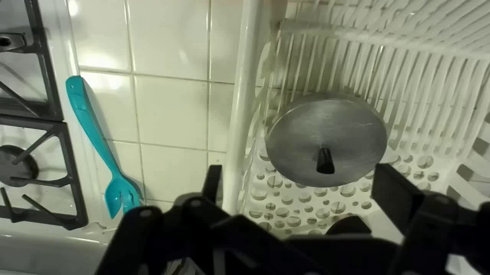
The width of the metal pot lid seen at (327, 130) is 6.1 in.
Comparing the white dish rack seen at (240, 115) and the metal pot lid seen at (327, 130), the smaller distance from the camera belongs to the white dish rack.
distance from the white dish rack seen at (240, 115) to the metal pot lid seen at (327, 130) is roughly 4.8 in
